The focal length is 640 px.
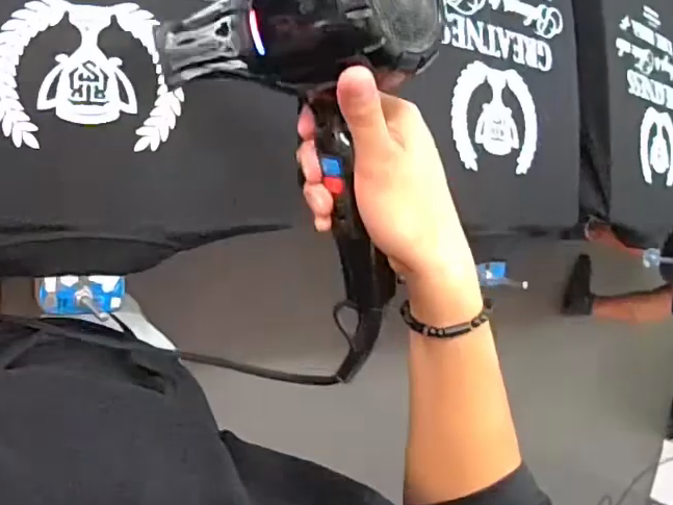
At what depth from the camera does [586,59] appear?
0.94 m

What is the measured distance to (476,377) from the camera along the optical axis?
36.1cm

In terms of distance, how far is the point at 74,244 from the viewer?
19.88 inches

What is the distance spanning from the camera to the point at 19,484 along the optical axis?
0.787 feet

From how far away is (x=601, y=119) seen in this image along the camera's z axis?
96.6cm

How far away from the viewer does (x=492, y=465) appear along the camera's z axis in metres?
0.38
